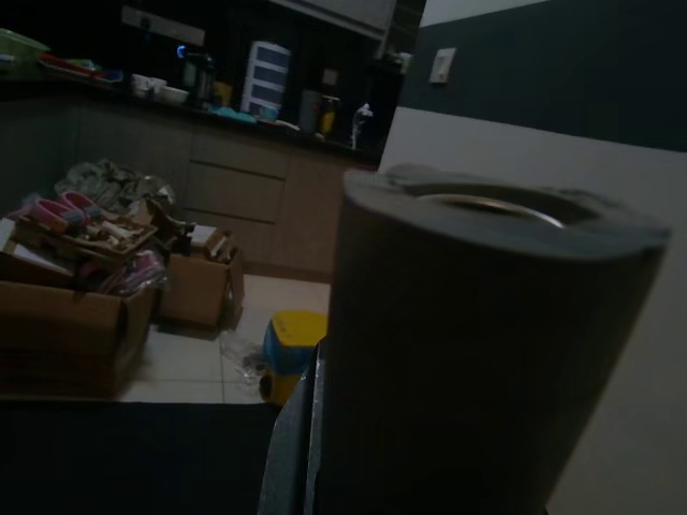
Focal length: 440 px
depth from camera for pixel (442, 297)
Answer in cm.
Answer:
6.4
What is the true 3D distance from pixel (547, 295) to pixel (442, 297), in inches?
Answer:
0.6
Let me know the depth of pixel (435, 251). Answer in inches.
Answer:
2.5
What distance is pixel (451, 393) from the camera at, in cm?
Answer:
6.7
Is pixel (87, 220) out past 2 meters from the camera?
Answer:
no
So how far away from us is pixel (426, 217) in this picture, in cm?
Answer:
6.8
